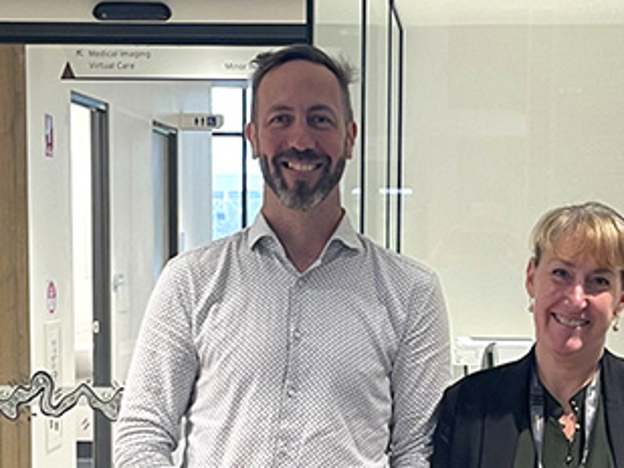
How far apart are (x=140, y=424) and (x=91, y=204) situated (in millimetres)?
3283

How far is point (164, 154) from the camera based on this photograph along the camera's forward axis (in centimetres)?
509

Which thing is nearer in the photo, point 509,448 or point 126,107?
point 509,448

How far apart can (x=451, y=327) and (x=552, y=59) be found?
1.63 ft

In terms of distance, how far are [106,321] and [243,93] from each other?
1.04 meters

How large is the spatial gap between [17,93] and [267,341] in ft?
10.4

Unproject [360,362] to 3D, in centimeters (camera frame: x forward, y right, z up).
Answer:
(200, 7, -19)

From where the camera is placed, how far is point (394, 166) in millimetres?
2455

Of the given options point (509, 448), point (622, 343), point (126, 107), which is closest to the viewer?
point (509, 448)

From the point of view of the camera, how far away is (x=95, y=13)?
4.75m

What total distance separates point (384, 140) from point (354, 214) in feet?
0.59

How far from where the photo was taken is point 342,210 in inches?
82.2

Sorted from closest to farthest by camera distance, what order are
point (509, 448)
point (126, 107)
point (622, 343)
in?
point (509, 448), point (622, 343), point (126, 107)

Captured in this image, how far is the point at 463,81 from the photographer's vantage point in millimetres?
2406

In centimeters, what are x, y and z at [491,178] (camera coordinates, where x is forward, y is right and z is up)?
(237, 31, 10)

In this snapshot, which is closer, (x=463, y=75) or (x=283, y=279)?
(x=283, y=279)

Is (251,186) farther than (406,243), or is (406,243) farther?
(251,186)

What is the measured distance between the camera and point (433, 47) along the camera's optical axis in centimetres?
244

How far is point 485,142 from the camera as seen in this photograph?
2376 millimetres

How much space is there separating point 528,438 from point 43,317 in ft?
11.0

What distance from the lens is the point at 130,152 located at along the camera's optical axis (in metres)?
5.13

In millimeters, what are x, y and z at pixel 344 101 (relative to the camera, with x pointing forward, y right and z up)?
(2072, 47, 204)

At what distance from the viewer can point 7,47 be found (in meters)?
4.86
